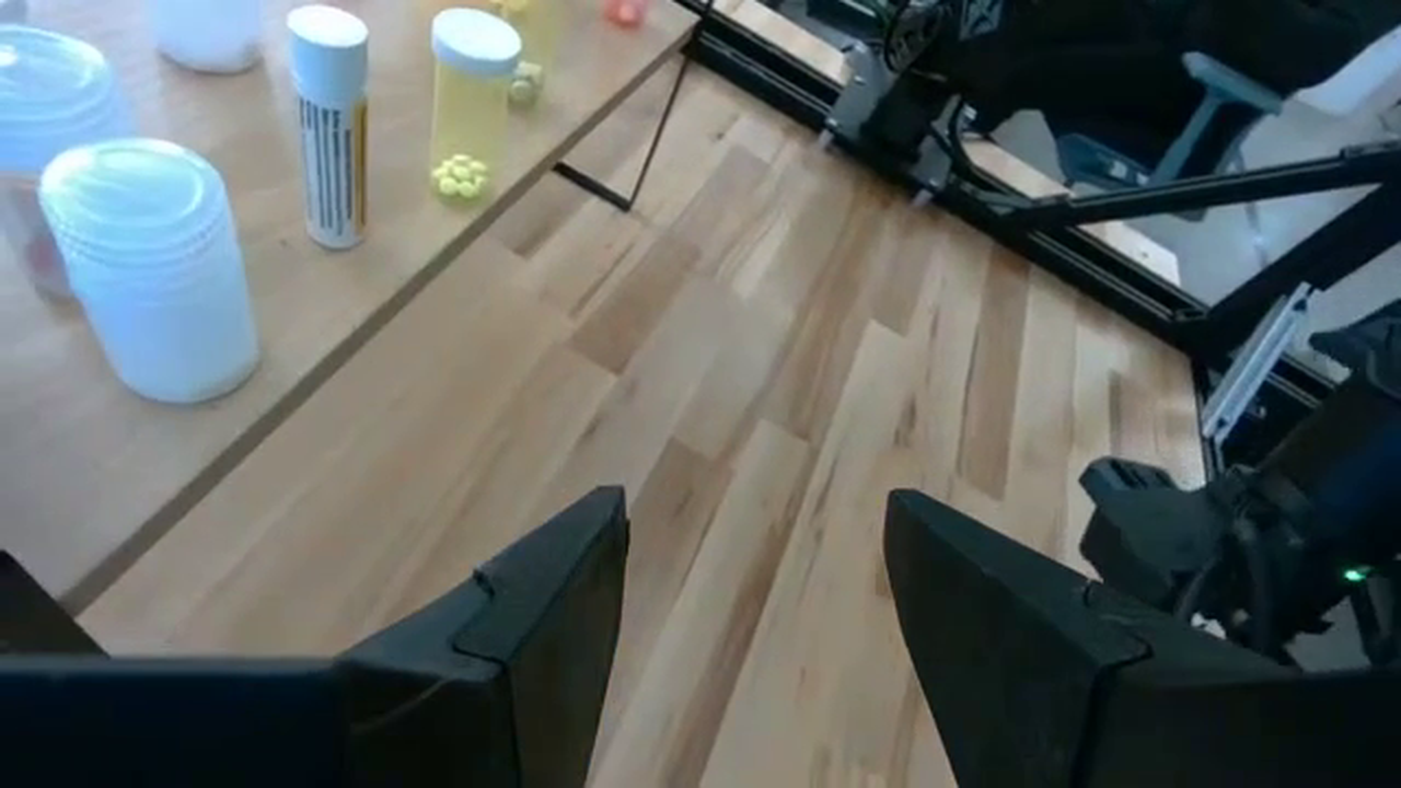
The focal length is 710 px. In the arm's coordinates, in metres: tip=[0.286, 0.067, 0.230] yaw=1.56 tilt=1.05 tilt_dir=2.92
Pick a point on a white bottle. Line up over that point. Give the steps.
White bottle: pixel (149, 268)
Where the gripper would land: below the image
Error right in the image ≈ -0.120 m
Error up in the image ≈ 0.061 m
Image right, in the arm's axes = (cos(yaw), sin(yaw)) = (cos(1.56), sin(1.56)) = (0.011, 1.000)
Image up, in the arm's axes = (-sin(yaw), cos(yaw)) = (-1.000, 0.011)
Move = error right * image right + error up * image up = -0.120 * (0.011, 1.000) + 0.061 * (-1.000, 0.011) = (-0.062, -0.119) m
Target = tip + move = (0.286, 0.067) + (-0.062, -0.119) = (0.224, -0.052) m
Distance to move = sqrt((-0.062)^2 + (-0.119)^2) = 0.134 m
Lined up before the move (within 0.02 m)? 0.134 >= 0.02, so no
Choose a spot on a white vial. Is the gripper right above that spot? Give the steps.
White vial: pixel (329, 125)
Where the gripper would land: below the image
Error right in the image ≈ -0.104 m
Error up in the image ≈ 0.127 m
Image right, in the arm's axes = (cos(yaw), sin(yaw)) = (cos(1.56), sin(1.56)) = (0.011, 1.000)
Image up, in the arm's axes = (-sin(yaw), cos(yaw)) = (-1.000, 0.011)
Move = error right * image right + error up * image up = -0.104 * (0.011, 1.000) + 0.127 * (-1.000, 0.011) = (-0.128, -0.103) m
Target = tip + move = (0.286, 0.067) + (-0.128, -0.103) = (0.158, -0.036) m
Distance to move = sqrt((-0.128)^2 + (-0.103)^2) = 0.164 m
Lined up (within 0.02 m)? 0.164 >= 0.02, so no
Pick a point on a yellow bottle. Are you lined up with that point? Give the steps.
Yellow bottle: pixel (473, 99)
Where the gripper would land: below the image
Error right in the image ≈ -0.074 m
Error up in the image ≈ 0.174 m
Image right, in the arm's axes = (cos(yaw), sin(yaw)) = (cos(1.56), sin(1.56)) = (0.011, 1.000)
Image up, in the arm's axes = (-sin(yaw), cos(yaw)) = (-1.000, 0.011)
Move = error right * image right + error up * image up = -0.074 * (0.011, 1.000) + 0.174 * (-1.000, 0.011) = (-0.175, -0.072) m
Target = tip + move = (0.286, 0.067) + (-0.175, -0.072) = (0.111, -0.005) m
Distance to move = sqrt((-0.175)^2 + (-0.072)^2) = 0.189 m
Lined up (within 0.02 m)? 0.189 >= 0.02, so no
